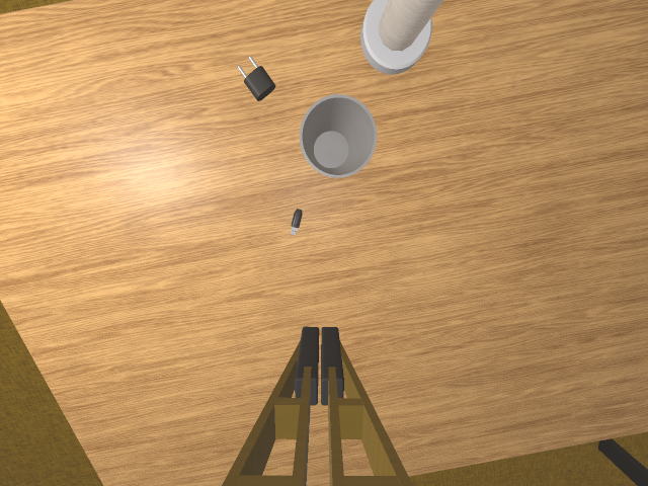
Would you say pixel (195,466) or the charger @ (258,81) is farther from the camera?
Pixel (195,466) is deeper.
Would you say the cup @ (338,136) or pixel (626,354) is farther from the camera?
Pixel (626,354) is deeper.
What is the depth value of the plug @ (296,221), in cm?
Maybe 37.8 cm.
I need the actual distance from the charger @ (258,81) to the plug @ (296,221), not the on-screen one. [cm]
That's roughly 19.1 cm.
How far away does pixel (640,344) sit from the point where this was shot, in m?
I'd estimate 0.476 m.
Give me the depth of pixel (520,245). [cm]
Depth: 41.6 cm.
